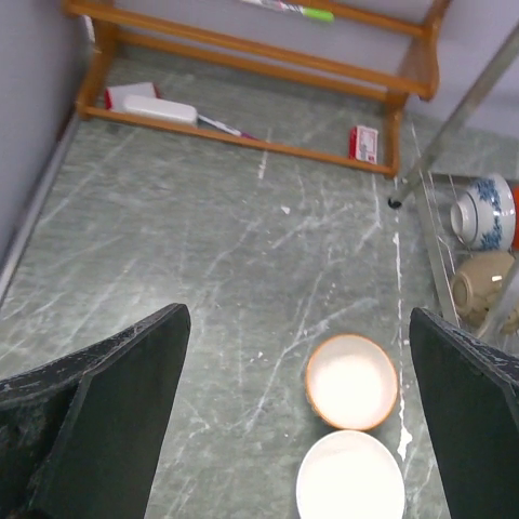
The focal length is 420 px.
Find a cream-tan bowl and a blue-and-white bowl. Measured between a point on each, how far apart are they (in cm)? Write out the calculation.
Cream-tan bowl: at (351, 381), depth ≈ 54.5 cm
Blue-and-white bowl: at (483, 215), depth ≈ 56.7 cm
Gap in the image plane ≈ 28.1 cm
Depth gap = 56.7 - 54.5 = 2.2 cm
Total distance = sqrt(gap in the image plane^2 + depth gap^2) = sqrt(28.1^2 + 2.2^2) = 28.2 cm
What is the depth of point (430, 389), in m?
0.127
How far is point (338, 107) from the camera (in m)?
0.756
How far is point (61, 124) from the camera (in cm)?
62.5
